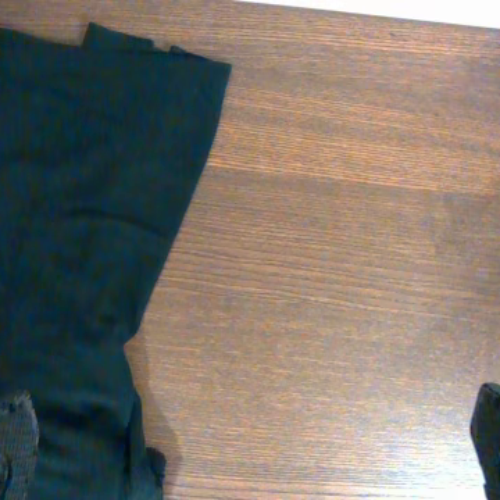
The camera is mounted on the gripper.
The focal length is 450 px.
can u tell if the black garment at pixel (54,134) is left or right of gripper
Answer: left
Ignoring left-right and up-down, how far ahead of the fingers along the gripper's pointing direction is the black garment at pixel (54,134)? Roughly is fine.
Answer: 30 cm
